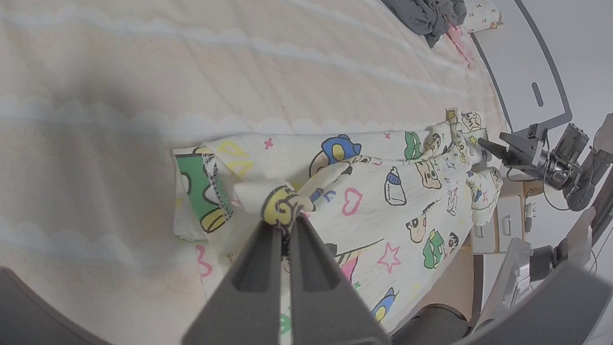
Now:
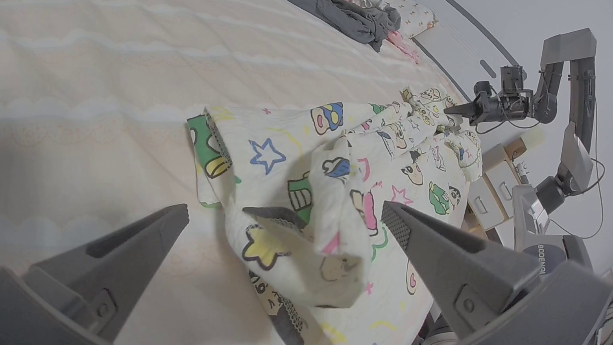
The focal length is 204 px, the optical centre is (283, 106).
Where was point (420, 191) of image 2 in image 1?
[415, 250]
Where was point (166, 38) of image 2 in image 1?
[172, 14]
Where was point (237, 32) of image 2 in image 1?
[265, 7]
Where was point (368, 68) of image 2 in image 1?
[415, 70]
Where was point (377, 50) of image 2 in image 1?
[431, 45]
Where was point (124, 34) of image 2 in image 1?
[123, 7]
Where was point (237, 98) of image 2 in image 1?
[241, 107]
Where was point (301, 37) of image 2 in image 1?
[346, 19]
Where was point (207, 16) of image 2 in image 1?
out of view
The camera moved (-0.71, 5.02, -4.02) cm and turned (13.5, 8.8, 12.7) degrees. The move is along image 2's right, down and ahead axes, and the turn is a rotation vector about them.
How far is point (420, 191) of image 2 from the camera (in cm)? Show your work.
In image 1: (415, 250)
Lens distortion: too large to triangulate
Depth ≈ 17.6 cm
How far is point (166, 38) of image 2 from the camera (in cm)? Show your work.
In image 1: (172, 14)
Lens distortion: too large to triangulate
Depth ≈ 18.1 cm
